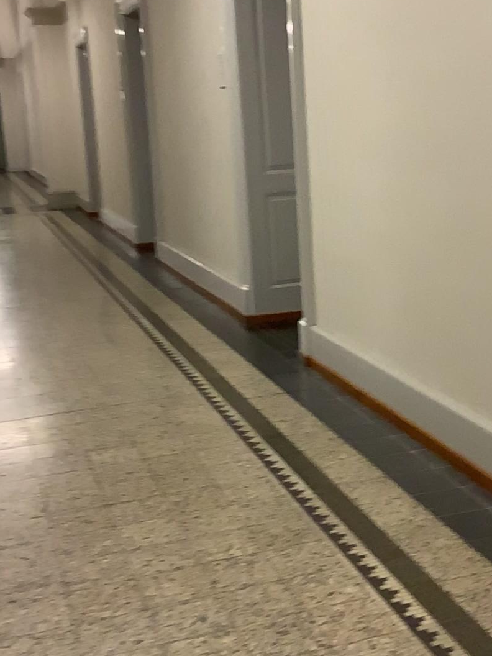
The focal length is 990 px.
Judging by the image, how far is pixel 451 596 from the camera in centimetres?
276

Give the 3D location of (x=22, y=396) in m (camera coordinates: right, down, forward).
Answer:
(-1.10, 0.33, 4.97)

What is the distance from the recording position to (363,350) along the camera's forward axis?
14.9 feet

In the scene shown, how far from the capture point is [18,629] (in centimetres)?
277

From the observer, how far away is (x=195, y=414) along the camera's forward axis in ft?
15.0

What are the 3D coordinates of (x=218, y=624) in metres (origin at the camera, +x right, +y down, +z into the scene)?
(-0.07, 0.79, 2.71)

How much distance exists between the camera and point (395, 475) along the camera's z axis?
368cm

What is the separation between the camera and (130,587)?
295 cm

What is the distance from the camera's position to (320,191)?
4841 millimetres

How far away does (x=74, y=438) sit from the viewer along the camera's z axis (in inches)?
171

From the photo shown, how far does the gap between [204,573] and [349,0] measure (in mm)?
2563

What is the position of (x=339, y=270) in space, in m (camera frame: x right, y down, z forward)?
(0.45, -0.28, 4.72)

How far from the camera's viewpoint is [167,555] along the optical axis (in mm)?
3156
